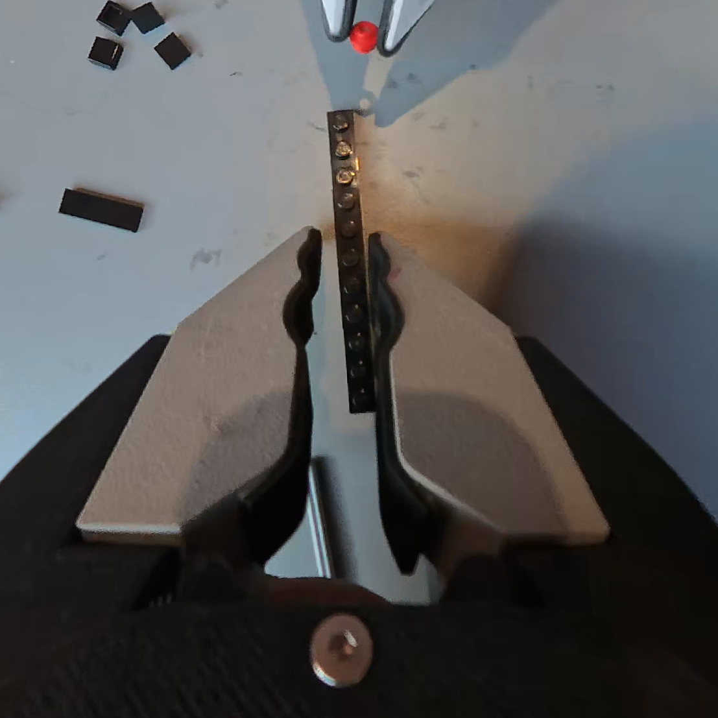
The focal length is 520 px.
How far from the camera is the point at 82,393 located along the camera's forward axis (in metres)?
0.158

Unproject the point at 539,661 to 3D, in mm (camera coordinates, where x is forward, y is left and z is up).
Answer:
(54, -17, -27)

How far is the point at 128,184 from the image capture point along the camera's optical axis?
15.2 cm

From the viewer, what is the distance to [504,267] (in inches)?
5.95

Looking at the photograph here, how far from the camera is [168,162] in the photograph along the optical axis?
5.94 inches

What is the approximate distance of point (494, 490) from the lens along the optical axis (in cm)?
7.2

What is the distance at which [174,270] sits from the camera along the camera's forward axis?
0.154 metres

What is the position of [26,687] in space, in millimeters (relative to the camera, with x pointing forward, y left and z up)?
(52, 30, -29)

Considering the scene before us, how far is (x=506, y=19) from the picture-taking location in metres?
0.144

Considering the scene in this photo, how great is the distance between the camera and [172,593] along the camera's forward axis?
0.066 metres

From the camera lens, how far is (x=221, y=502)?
0.070 m
